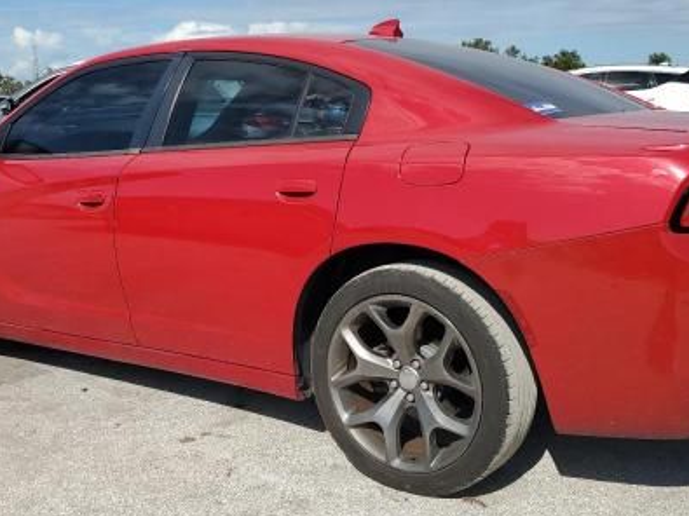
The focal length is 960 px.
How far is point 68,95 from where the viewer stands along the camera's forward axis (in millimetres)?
4138

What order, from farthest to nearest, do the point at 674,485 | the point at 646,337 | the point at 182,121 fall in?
the point at 182,121 → the point at 674,485 → the point at 646,337

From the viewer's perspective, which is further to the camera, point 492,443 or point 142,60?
point 142,60

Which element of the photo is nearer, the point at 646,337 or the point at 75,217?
the point at 646,337

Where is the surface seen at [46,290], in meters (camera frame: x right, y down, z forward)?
(-1.25, 0.13, 4.03)

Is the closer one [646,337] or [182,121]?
[646,337]

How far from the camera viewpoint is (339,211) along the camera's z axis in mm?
3063

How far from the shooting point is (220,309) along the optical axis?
136 inches

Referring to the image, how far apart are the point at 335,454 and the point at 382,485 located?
323 millimetres

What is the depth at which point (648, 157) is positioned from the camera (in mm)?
2563

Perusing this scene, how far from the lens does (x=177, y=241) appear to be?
3.49 meters

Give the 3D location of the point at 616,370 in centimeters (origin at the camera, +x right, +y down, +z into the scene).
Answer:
(76, 31, 268)

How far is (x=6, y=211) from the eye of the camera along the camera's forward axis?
4.11 metres

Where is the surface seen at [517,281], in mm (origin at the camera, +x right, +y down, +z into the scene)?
(493, 67, 2737)

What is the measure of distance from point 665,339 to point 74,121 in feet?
8.60

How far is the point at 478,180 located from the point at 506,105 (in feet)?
1.47

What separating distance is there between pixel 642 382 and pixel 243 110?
1.71 metres

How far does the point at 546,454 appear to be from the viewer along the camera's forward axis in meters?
3.37

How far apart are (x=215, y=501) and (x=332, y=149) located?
1202 mm

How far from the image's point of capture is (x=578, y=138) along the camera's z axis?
2.80m

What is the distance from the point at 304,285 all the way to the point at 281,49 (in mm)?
911

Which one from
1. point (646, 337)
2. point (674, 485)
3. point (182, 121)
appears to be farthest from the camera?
point (182, 121)

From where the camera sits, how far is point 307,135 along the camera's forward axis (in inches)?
130
